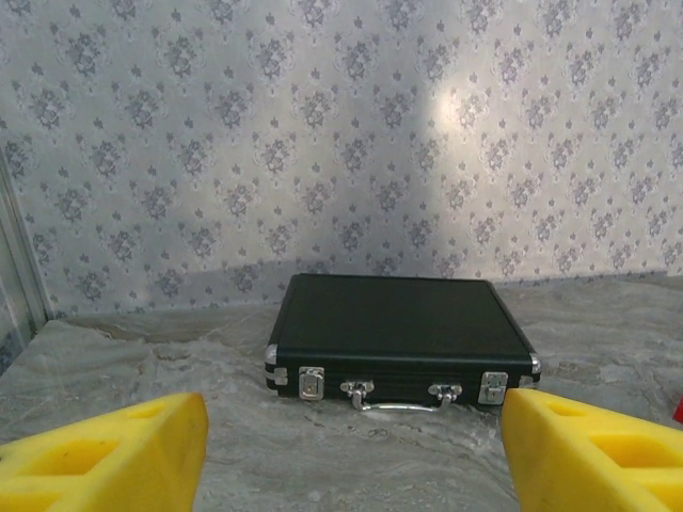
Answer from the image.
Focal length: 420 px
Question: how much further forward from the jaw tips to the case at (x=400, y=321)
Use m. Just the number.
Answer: 0.356

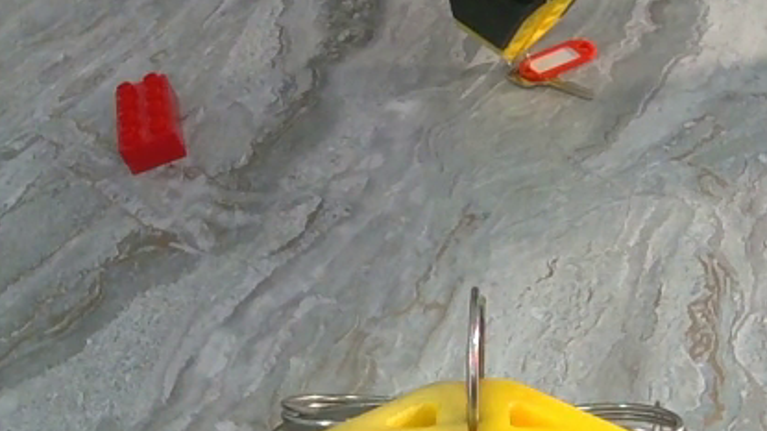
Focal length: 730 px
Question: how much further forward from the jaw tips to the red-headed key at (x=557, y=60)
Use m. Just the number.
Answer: 0.328

